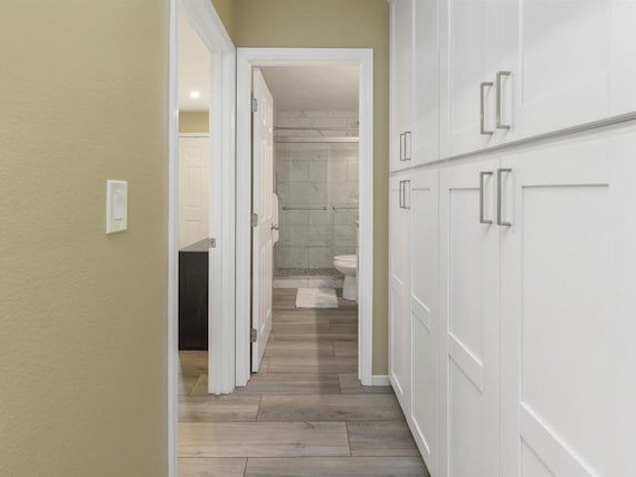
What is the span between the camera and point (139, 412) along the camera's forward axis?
1.35 metres

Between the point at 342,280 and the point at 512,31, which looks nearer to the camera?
the point at 512,31

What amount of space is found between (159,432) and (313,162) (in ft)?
17.1

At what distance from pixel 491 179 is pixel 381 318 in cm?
185

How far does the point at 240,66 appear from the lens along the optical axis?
2.82 metres

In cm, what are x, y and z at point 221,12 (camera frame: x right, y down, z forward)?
(-48, -112, 240)

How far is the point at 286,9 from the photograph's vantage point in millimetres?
2841

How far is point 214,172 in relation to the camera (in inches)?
107

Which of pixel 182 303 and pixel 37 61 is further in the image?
pixel 182 303

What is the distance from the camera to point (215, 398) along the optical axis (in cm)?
273

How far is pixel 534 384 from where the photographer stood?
40.7 inches

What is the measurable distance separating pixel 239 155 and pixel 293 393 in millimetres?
1405

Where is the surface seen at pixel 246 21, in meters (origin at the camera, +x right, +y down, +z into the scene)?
(-0.42, -1.27, 2.84)

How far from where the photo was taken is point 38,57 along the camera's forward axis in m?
0.84

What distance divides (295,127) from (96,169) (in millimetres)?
5318

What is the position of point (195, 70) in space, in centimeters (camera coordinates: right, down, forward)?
(-114, -155, 447)

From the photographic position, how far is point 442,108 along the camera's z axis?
1686 mm

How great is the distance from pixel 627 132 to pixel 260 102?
2.64 m

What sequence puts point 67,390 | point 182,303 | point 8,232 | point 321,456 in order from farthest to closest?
1. point 182,303
2. point 321,456
3. point 67,390
4. point 8,232

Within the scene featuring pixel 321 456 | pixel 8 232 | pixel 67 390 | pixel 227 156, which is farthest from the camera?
pixel 227 156

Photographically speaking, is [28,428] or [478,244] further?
[478,244]

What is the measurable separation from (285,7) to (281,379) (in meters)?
2.23

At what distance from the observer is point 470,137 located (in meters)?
1.40
